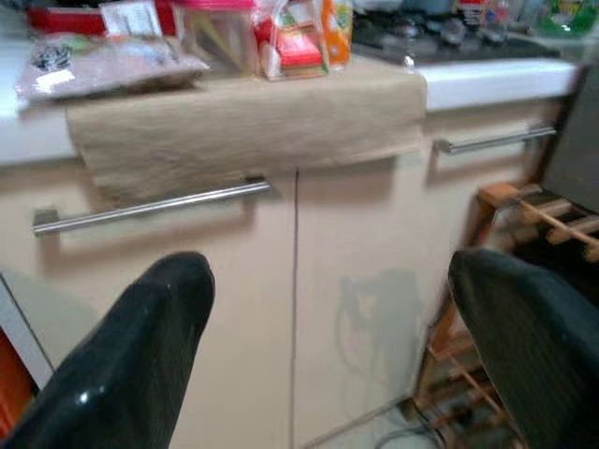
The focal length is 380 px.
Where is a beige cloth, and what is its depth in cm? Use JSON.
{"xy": [243, 117], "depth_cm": 30.0}
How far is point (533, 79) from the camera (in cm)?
44.4
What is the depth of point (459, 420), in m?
0.827
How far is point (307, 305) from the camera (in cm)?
52.0
